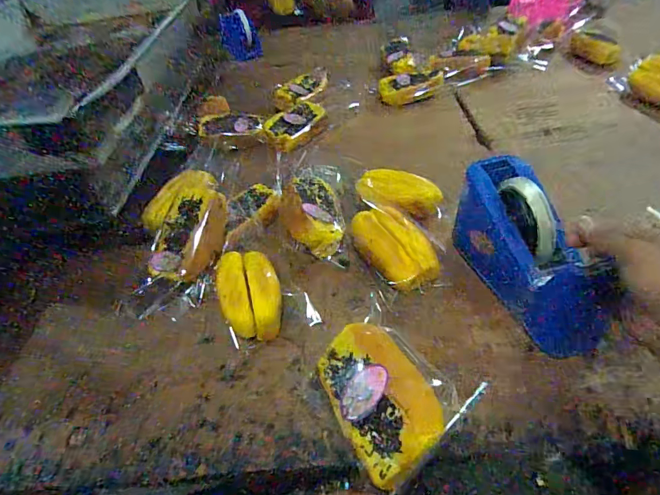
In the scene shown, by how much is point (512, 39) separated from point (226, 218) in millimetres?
696

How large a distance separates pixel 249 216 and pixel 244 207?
0.016m

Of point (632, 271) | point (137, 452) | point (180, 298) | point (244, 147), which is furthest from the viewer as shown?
point (244, 147)

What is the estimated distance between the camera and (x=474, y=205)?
18.23 inches

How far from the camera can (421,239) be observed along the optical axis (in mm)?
484

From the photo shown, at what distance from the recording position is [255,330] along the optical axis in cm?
43.8

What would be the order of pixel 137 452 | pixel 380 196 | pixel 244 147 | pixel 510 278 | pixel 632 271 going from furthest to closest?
pixel 244 147, pixel 380 196, pixel 510 278, pixel 632 271, pixel 137 452

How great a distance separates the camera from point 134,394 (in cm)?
35.8

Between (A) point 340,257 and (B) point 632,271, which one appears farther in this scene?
(A) point 340,257

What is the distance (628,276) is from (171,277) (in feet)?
1.488

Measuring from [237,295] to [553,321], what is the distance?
31.4cm

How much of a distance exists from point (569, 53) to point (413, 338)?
0.789 metres

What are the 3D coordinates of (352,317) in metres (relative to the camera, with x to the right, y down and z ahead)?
(0.025, 0.077, 0.467)

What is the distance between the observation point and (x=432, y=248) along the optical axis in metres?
0.475

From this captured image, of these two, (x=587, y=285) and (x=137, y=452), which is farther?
(x=587, y=285)

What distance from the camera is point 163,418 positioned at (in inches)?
13.82

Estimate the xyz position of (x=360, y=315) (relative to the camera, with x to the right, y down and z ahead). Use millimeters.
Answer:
(34, 75, 468)

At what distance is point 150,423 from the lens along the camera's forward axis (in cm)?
34.2

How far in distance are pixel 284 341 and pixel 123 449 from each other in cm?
17.5

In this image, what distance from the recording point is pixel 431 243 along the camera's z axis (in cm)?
48.3

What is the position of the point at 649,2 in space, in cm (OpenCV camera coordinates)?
(96.6, -73.9, 127.6)

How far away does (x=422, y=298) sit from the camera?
0.455 metres

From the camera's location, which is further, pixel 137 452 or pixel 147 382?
pixel 147 382
